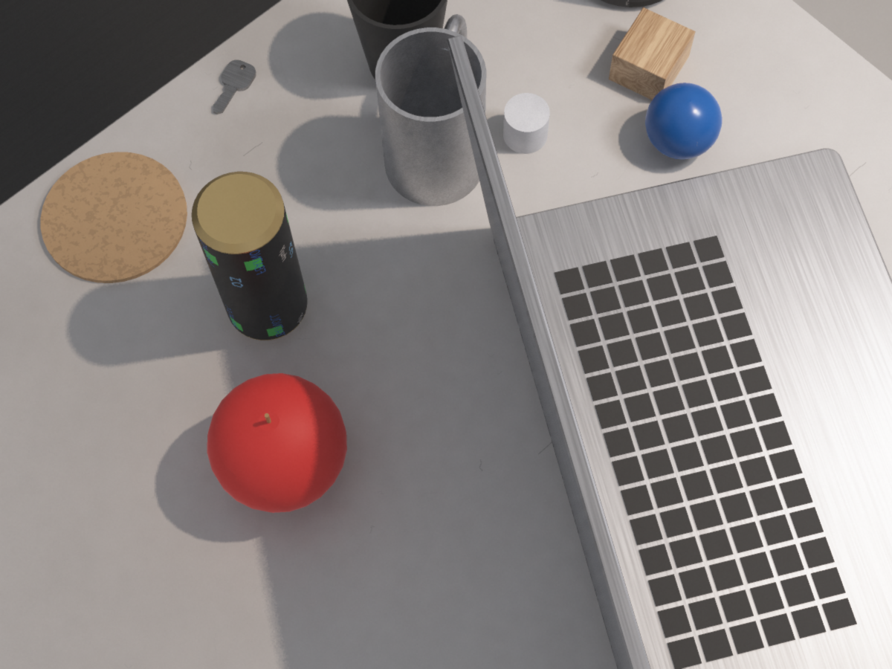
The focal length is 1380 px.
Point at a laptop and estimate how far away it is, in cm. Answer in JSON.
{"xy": [714, 405], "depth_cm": 86.3}
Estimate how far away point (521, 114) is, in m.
0.93
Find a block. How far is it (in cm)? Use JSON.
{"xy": [651, 54], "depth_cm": 94.4}
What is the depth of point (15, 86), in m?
1.35
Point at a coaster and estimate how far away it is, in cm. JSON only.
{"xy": [114, 217], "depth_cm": 93.0}
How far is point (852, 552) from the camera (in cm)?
82.5
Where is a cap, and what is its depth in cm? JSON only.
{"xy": [525, 123], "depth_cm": 92.7}
